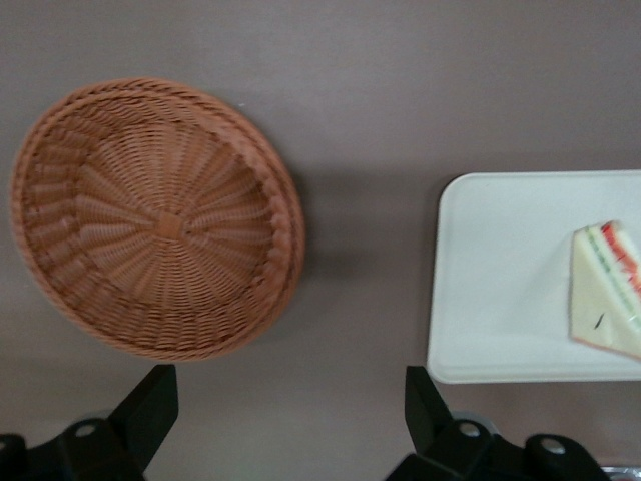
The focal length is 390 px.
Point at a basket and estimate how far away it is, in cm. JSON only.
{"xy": [155, 215], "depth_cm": 42.5}
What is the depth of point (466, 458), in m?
0.092
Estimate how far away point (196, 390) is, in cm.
51.4
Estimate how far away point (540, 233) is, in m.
0.440
